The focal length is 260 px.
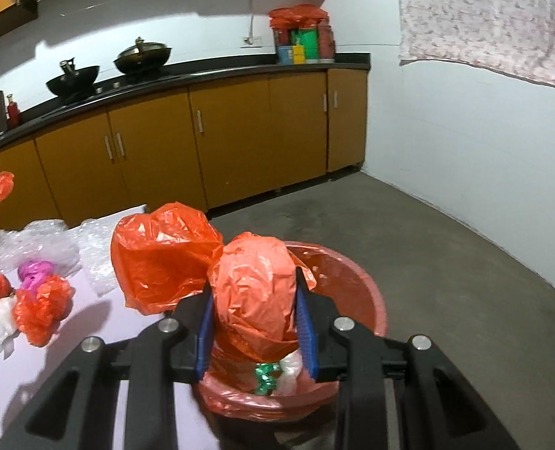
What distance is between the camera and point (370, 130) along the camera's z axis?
1644mm

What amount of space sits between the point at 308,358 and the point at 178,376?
39 mm

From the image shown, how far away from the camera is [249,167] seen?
4.501ft

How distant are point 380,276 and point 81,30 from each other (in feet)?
6.937

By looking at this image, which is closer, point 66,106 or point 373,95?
point 66,106

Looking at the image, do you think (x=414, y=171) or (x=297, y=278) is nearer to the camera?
(x=297, y=278)

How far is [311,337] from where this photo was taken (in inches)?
3.06

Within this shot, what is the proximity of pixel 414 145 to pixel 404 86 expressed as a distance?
365 mm

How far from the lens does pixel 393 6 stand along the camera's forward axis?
1041mm

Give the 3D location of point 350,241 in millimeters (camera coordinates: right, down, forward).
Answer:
(351, 78, 1221)

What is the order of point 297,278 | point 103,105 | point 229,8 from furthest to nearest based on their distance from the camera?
point 229,8, point 103,105, point 297,278

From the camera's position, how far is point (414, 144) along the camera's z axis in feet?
4.540

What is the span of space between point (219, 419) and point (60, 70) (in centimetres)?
184.3

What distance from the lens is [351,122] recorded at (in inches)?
61.91

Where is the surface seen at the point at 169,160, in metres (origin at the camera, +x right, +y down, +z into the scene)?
(-0.506, -0.300, 1.132)

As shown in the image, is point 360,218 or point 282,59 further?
point 282,59

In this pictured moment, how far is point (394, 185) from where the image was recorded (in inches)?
64.38

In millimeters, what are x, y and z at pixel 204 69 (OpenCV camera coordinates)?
(-468, -1023, 1462)

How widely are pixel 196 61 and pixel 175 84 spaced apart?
25.25 inches

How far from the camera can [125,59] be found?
3.091 feet

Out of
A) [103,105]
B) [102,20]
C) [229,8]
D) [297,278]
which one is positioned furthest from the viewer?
[229,8]

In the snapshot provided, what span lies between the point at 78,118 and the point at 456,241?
74.41 inches

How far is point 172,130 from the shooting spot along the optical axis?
3.523 ft
